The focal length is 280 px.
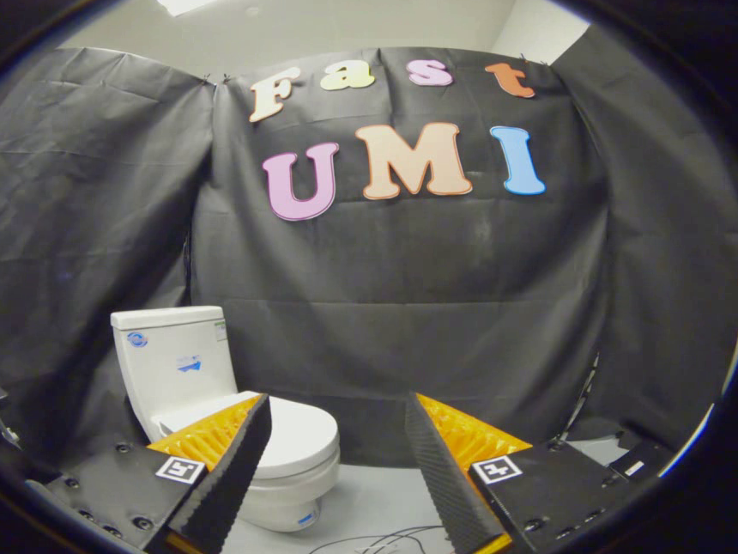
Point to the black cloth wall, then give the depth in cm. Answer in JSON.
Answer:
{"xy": [392, 314], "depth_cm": 82.8}

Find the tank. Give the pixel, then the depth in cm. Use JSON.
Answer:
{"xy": [173, 360], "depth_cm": 58.7}

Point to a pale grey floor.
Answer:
(375, 502)

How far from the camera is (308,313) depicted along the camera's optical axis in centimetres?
89.0

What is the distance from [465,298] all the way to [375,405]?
483mm

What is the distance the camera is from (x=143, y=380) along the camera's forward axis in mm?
488

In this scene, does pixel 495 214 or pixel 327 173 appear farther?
pixel 327 173

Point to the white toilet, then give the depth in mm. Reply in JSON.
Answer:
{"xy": [295, 437], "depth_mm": 474}

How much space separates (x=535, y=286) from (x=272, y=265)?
856mm

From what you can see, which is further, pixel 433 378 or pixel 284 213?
pixel 284 213

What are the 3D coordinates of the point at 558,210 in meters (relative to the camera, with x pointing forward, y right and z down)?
(0.711, 0.594, -0.246)

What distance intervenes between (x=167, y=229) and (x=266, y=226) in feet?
1.30

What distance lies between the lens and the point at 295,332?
89.5 cm

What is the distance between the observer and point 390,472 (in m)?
0.75

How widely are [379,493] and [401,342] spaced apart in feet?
1.90

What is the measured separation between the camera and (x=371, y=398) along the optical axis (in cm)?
83.0

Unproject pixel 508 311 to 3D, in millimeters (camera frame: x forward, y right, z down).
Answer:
(758, 415, 111)

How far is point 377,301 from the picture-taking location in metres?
0.84

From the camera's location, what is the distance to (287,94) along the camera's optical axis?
0.88 metres

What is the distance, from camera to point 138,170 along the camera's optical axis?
692 mm

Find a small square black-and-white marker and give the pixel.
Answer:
(179, 470)
